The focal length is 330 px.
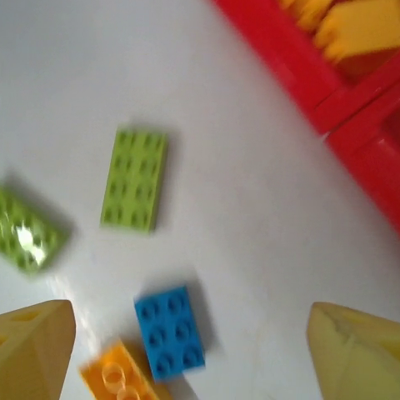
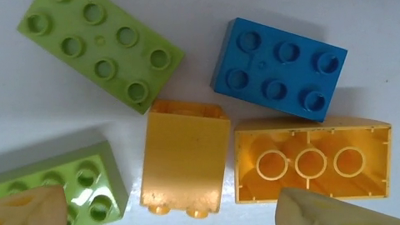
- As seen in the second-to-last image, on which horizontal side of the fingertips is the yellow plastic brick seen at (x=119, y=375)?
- left
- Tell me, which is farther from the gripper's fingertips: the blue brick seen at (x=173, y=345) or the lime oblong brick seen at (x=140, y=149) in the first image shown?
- the lime oblong brick
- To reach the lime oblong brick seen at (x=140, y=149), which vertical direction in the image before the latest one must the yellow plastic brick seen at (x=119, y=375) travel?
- up
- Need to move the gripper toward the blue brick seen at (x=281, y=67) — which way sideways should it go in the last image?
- right
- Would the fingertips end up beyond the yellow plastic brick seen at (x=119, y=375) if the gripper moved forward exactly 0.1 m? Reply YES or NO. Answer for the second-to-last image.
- YES
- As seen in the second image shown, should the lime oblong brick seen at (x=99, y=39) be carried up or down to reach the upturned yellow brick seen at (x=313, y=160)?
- down
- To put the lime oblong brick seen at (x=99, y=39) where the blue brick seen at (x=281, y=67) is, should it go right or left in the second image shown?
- right
